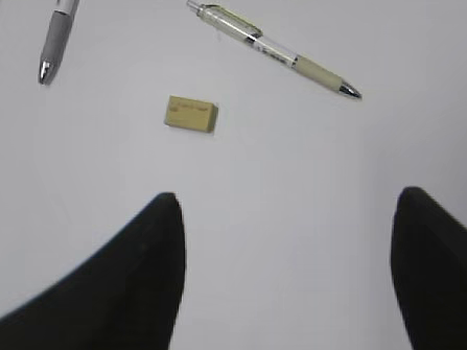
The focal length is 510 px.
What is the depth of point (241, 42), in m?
0.385
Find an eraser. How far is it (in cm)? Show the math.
Position in the image: (186, 114)
Edges: (168, 110), (215, 119)
Size in pixels = sqrt((215 - 168)**2 + (119 - 110)**2) = 48 px
Physical size ~ 3.4 cm
Depth = focal length * physical size / size in pixels = 510 * 3.4 / 48 = 36.1 cm
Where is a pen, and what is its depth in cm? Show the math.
Position in the image: (226, 21)
Edges: (188, 1), (360, 94)
Size in pixels = sqrt((360 - 188)**2 + (94 - 1)**2) = 196 px
Physical size ~ 14.6 cm
Depth = focal length * physical size / size in pixels = 510 * 14.6 / 196 = 38.0 cm
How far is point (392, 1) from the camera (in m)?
0.388
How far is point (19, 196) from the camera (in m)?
0.371
